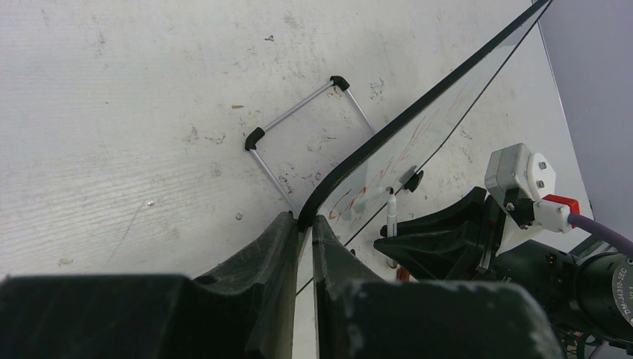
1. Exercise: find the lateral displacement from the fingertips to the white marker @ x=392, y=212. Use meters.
right 0.085
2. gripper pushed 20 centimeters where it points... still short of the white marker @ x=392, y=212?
nope
